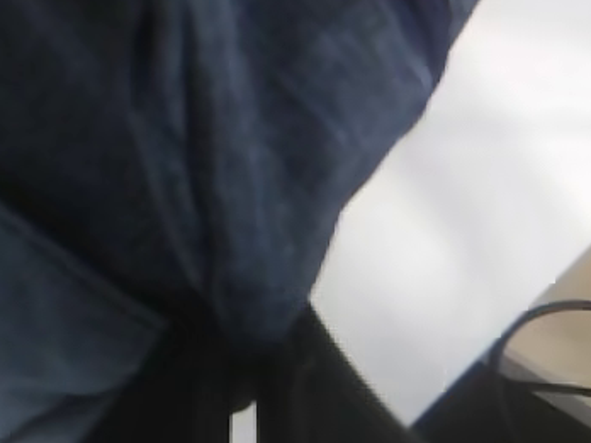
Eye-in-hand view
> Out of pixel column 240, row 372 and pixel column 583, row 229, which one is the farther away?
pixel column 583, row 229
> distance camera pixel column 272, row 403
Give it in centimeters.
9.2
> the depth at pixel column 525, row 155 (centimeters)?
34.5
